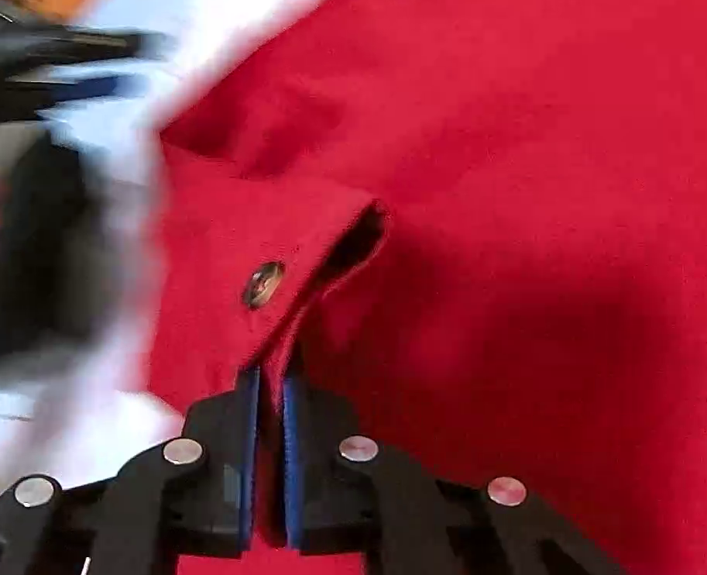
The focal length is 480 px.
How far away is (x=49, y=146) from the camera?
365 mm

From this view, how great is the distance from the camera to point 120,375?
0.336 metres

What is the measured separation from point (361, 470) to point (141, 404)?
0.926ft

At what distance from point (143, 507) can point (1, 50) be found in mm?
178

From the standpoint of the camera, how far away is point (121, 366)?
1.111ft

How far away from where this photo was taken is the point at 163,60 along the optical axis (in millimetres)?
468

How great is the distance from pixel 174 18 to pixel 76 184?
0.879ft

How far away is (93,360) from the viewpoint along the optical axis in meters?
0.364

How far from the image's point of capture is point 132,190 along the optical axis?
0.405 meters

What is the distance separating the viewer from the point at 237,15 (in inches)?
16.03

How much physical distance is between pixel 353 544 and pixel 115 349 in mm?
335

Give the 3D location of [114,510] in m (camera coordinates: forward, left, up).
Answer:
(0.063, 0.036, -0.036)

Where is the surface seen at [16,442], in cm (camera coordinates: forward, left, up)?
(40.9, 35.6, -18.3)

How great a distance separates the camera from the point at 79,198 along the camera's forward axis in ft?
1.279

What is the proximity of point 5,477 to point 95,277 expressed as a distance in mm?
280

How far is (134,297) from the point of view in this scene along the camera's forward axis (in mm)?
354

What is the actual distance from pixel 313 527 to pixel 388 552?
0.014 meters

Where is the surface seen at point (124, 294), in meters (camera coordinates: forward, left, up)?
(0.362, 0.187, -0.008)
